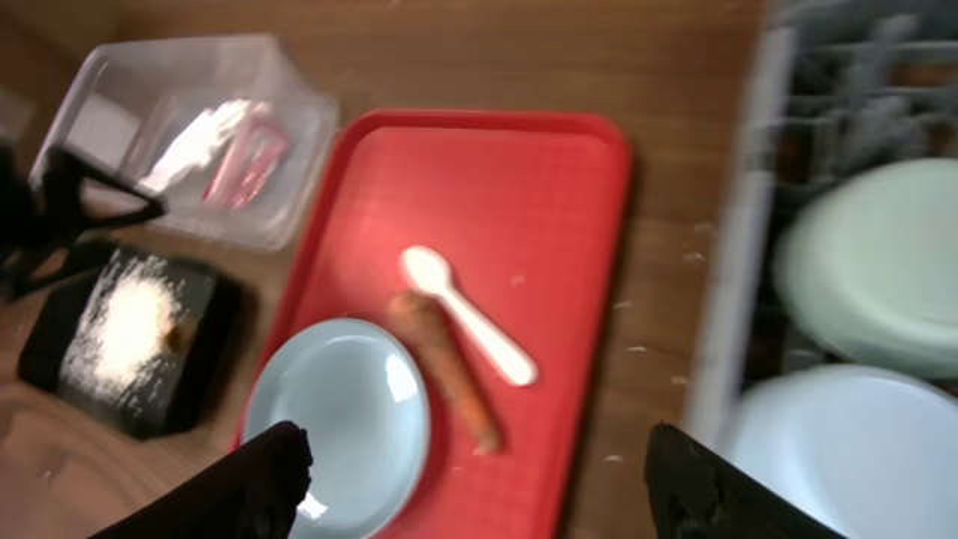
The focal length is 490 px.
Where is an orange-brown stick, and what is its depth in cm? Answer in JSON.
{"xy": [416, 321], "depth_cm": 38.8}
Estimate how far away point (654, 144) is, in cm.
39.9
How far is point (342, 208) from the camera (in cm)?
49.7
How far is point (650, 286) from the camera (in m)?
0.368
